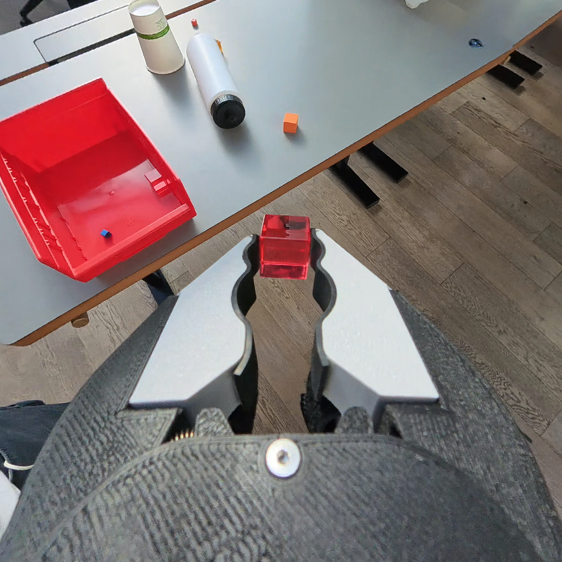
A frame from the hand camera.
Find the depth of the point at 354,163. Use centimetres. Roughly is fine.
144 cm
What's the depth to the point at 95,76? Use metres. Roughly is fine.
0.62 m
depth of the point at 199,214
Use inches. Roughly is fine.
20 in
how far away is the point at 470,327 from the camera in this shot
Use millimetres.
1185 mm
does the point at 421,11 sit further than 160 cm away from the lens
no
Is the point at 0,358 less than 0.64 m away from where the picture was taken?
no
